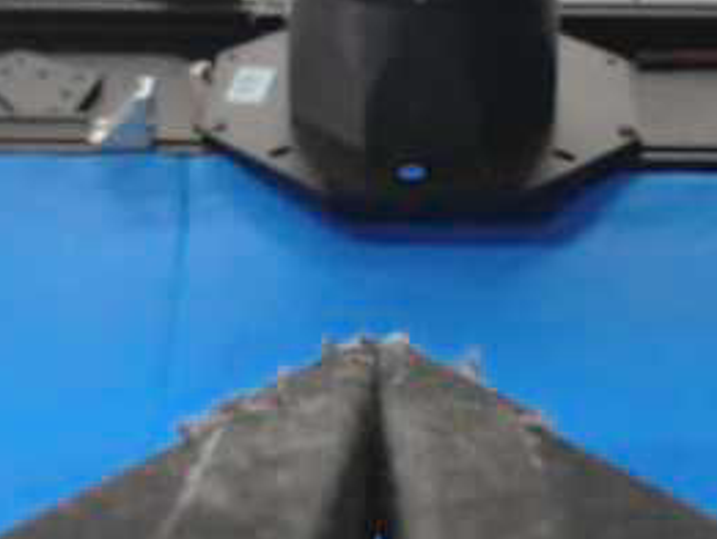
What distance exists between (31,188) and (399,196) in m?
0.177

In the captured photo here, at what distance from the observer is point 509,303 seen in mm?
734

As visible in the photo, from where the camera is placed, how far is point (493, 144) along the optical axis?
2.558 feet

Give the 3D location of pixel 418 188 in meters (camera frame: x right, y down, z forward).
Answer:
(0.026, -0.035, 0.766)

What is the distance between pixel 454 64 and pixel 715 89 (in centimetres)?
21.2

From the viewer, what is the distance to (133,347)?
706mm

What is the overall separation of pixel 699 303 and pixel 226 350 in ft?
0.641

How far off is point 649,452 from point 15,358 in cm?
24.7

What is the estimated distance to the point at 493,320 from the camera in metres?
0.723

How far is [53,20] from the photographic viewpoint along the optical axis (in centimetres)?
95.4

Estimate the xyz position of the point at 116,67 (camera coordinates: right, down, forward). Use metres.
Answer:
(-0.126, -0.105, 0.937)

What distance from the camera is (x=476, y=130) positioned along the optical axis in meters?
0.771

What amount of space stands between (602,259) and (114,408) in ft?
0.740

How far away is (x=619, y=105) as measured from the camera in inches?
33.01

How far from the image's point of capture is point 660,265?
2.494 ft

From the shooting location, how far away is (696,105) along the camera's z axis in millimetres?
891

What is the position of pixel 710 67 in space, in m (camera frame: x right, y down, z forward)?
(0.184, -0.105, 0.933)
